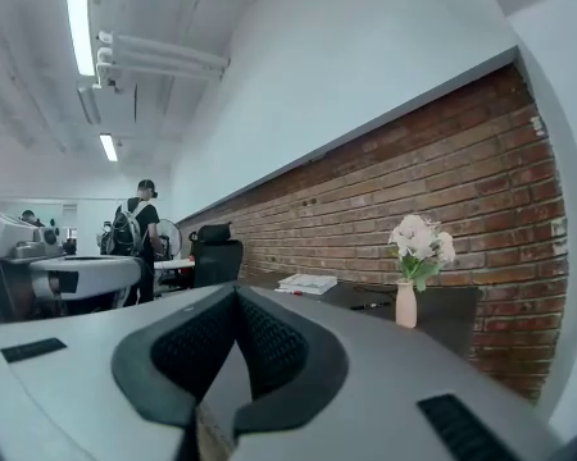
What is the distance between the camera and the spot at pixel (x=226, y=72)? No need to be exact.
approx. 154 cm

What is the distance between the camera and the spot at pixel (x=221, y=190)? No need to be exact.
approx. 184 cm

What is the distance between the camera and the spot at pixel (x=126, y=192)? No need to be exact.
approx. 373 cm

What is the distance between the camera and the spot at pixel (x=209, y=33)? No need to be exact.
approx. 128 cm

